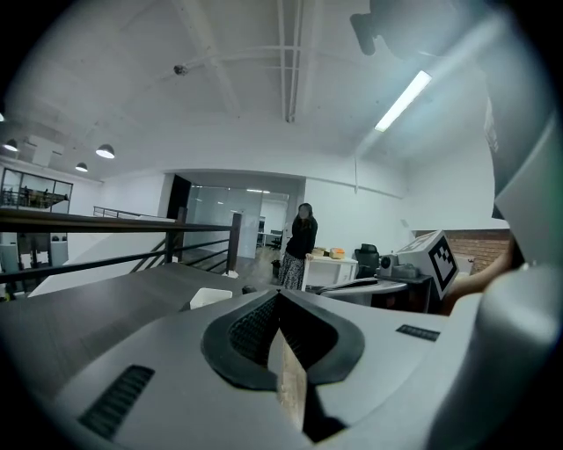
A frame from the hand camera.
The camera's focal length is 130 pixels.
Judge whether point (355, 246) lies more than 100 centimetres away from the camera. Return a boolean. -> True
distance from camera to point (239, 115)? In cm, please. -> 250.4 centimetres.
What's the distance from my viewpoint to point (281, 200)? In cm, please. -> 545.6 centimetres.
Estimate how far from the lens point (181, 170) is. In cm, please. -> 265.1 centimetres.
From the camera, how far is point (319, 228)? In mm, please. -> 2465 millimetres.
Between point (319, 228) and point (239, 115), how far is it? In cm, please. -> 311.1 centimetres.
